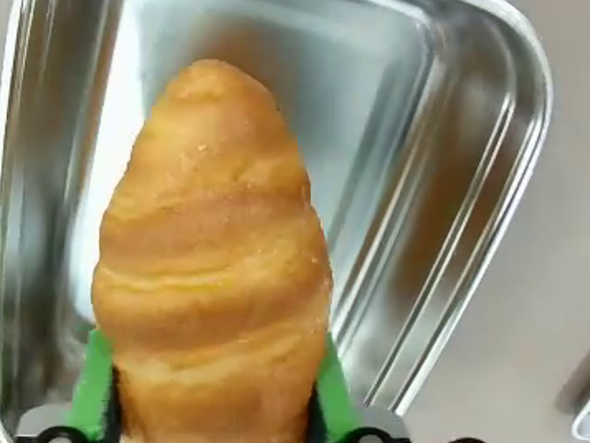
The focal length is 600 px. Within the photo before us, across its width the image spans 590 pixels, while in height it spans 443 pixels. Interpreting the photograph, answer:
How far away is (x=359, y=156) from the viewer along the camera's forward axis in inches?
7.62

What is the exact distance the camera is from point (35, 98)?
0.136 m

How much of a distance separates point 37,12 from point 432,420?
0.784ft

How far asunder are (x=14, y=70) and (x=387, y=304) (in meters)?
0.134

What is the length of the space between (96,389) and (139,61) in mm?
102

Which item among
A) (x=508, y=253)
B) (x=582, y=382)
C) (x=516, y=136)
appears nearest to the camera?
(x=516, y=136)

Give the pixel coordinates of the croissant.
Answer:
[210,255]

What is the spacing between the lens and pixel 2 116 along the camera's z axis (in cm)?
12.5

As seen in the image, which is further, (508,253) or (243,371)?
(508,253)

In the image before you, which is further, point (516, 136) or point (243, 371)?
point (516, 136)

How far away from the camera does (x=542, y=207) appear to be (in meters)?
0.214

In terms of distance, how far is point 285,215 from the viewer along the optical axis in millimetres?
118

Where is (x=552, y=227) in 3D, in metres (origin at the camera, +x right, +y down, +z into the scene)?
(0.101, 0.003, 0.219)

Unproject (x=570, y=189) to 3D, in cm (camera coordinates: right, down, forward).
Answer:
(10.5, -1.1, 21.1)

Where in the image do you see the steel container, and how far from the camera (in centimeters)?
(450,106), 17.9 centimeters

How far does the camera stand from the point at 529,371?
259 millimetres

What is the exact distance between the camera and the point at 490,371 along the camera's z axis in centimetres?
25.5

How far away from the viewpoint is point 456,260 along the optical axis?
0.162 m
